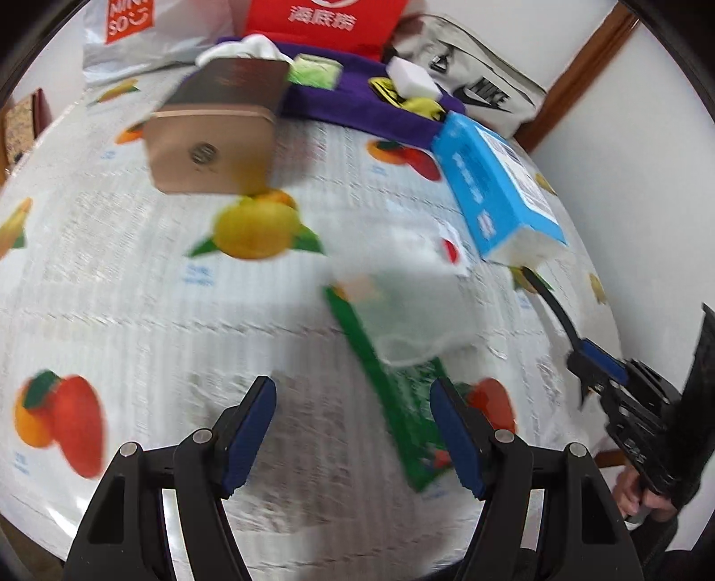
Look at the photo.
Q: For my depth test, please say which of point (157, 381) and point (534, 149) is the farther object. Tell me briefly.
A: As for point (157, 381) and point (534, 149), the farther away is point (534, 149).
Q: Say the depth of point (332, 531). Tell me briefly.
A: The distance from the camera to point (332, 531) is 100 mm.
Q: Report the depth value at point (355, 295). Tell me briefly.
A: From the viewpoint of this photo, point (355, 295) is 155 mm away.
Q: For point (384, 277) and point (393, 425), whose distance to the camera is larger? Tell me briefly.
A: Ranking point (384, 277) and point (393, 425) by depth, the farther comes out as point (384, 277).
Q: How much distance separates the camera from point (488, 435)? Tell me briefly.
A: From the lens, point (488, 435) is about 73 mm away.
Q: If you stretched a string from point (393, 425) straight to point (384, 277), how long would it be? Tell me briefly.
A: The segment joining point (393, 425) and point (384, 277) has a length of 87 mm.
Q: Estimate how far point (157, 381) lies from point (355, 295) in the physical scene. Tell me briefly.
A: As the crow flies, point (355, 295) to point (157, 381) is 115 mm.
